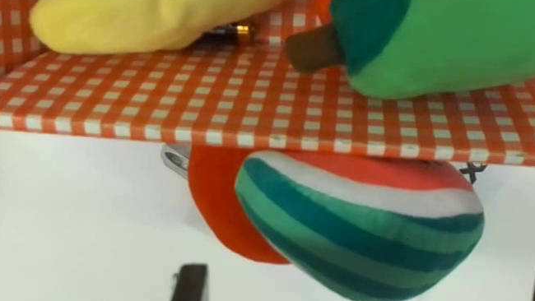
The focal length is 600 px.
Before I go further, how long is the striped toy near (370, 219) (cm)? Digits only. 7.6
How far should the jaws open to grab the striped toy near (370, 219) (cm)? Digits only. 4.7
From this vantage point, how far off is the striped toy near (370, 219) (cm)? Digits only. 18.5
